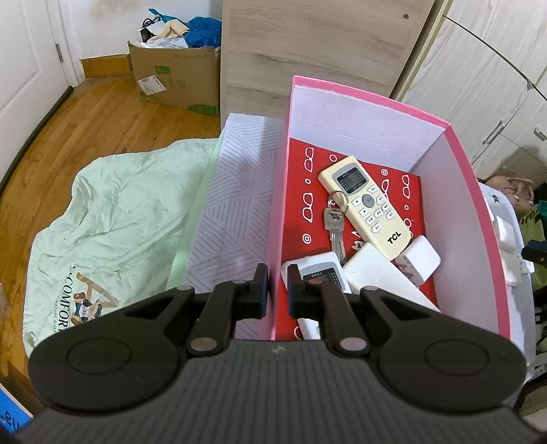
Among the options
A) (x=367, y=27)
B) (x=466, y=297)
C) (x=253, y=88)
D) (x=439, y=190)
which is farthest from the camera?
(x=253, y=88)

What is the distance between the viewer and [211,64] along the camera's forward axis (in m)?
0.63

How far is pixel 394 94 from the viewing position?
0.56 meters

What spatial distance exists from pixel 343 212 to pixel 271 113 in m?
0.52

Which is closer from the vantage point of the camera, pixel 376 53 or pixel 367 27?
pixel 367 27

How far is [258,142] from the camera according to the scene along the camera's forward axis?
0.998 ft

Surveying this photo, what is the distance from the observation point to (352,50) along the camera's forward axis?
0.49 meters

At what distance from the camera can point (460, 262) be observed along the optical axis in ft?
0.70

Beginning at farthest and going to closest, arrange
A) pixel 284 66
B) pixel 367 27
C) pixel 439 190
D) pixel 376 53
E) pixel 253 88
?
pixel 253 88 > pixel 284 66 > pixel 376 53 > pixel 367 27 > pixel 439 190

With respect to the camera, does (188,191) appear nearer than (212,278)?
No

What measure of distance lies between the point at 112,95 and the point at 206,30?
1.693 ft

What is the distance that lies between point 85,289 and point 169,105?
688mm

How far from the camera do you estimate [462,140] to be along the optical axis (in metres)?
0.61

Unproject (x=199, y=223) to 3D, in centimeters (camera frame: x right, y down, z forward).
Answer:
(-7.5, 1.2, 24.2)

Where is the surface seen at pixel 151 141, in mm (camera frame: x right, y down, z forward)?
(-408, -227, 743)

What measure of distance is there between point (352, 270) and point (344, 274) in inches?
0.43

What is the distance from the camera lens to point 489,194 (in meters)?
0.36

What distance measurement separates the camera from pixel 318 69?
548mm

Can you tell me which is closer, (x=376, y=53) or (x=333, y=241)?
(x=333, y=241)

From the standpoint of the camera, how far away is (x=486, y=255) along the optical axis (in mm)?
176

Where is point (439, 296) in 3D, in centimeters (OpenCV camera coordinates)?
(18.4, 9.7, 23.3)

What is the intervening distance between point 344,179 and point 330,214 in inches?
1.70

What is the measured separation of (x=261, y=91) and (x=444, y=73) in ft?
1.58
